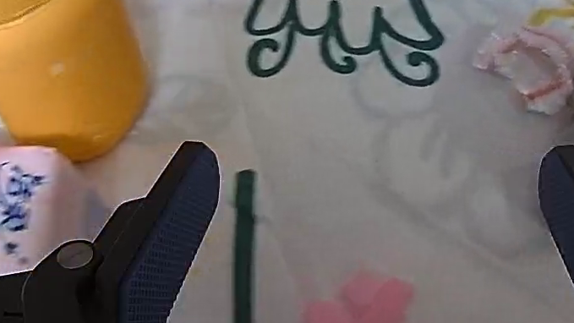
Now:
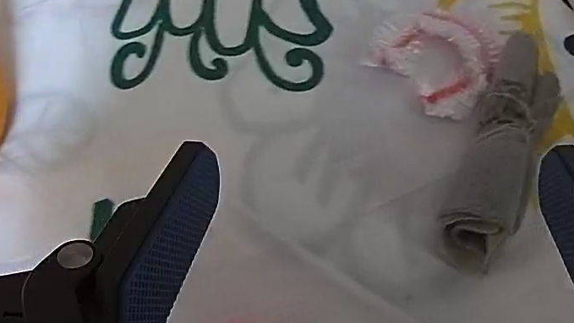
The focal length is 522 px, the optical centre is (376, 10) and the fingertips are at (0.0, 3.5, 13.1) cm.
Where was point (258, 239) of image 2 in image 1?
[389, 204]
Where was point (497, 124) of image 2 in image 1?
out of view
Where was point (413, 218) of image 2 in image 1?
[518, 191]
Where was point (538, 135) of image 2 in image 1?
out of view
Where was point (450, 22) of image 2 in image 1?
[543, 36]
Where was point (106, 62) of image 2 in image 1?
[241, 53]
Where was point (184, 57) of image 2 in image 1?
[316, 53]
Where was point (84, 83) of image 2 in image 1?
[221, 70]
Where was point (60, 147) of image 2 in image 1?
[201, 123]
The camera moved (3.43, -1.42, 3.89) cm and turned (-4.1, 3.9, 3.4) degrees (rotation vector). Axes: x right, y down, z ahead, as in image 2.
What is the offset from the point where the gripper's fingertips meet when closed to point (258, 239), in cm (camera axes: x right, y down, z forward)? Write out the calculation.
Same point in image 1: (389, 204)
Lens distortion: too large to triangulate
Estimated depth ≈ 15.3 cm
Right of the camera ≈ -3.8 cm
Down from the camera ≈ 7.4 cm
Offset = (right, down, depth) − fingertips = (-3.8, 7.4, 15.3) − (0.0, 3.5, 13.1) = (-3.8, 3.9, 2.2) cm
Would closing now pinch that exact spot? no
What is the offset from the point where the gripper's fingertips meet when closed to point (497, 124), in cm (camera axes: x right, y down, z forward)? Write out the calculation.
Same point in image 1: out of view, so can't triangulate
Estimated depth ≈ 16.8 cm
Right of the camera ≈ 4.1 cm
Down from the camera ≈ 3.8 cm
Offset = (right, down, depth) − fingertips = (4.1, 3.8, 16.8) − (0.0, 3.5, 13.1) = (4.1, 0.3, 3.7) cm
Would closing now pinch that exact spot? no
